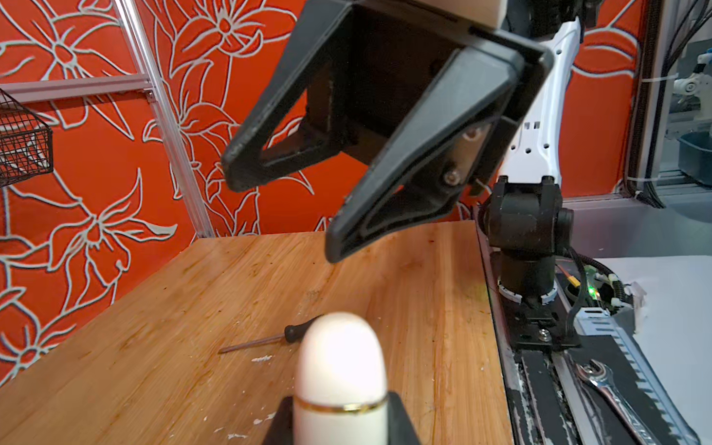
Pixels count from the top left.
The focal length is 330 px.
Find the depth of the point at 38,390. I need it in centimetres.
45.0cm
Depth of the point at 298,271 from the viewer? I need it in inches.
24.6in
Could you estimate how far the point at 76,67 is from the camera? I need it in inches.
24.9in
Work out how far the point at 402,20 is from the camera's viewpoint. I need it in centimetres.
12.6cm
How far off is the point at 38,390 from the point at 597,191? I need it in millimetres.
1022mm
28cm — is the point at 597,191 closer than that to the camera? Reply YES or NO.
NO
